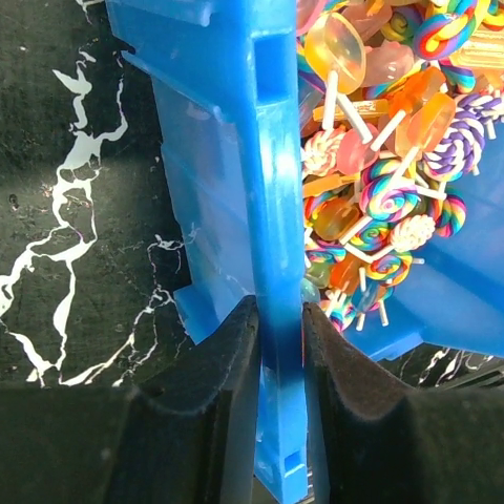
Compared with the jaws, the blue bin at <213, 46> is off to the left.
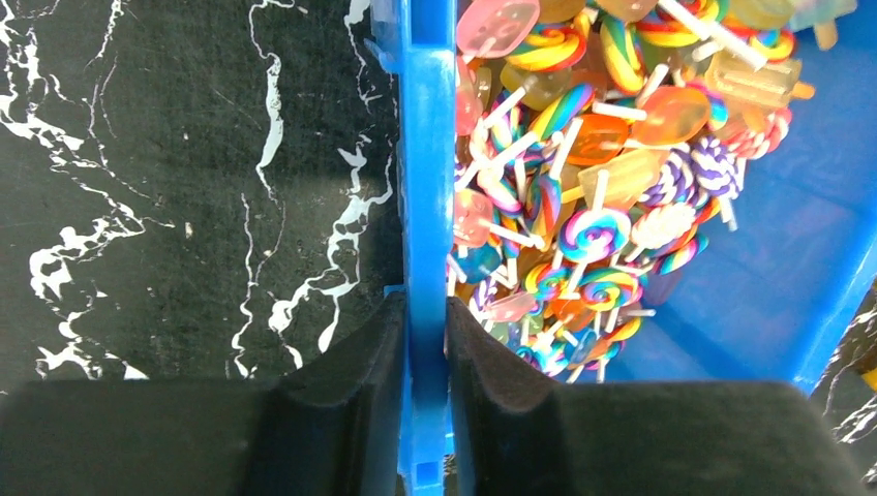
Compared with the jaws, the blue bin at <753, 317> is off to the right.
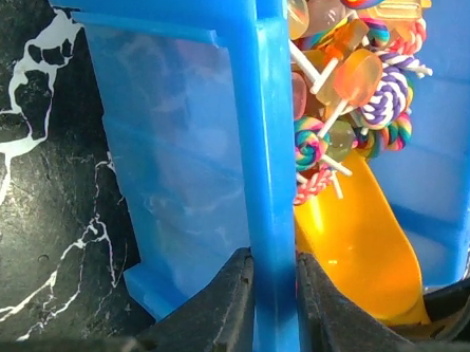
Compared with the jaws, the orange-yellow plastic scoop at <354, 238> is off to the right.
